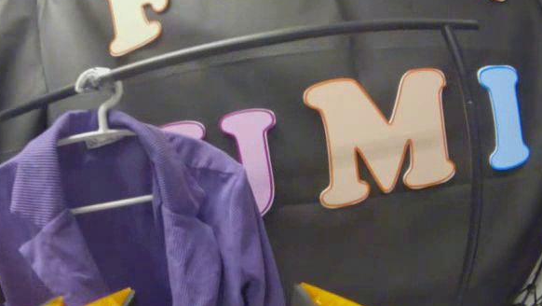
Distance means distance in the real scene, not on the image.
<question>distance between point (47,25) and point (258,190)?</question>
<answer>876 mm.</answer>
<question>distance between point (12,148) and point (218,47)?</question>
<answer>575 mm.</answer>
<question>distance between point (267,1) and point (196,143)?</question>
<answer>501 mm.</answer>
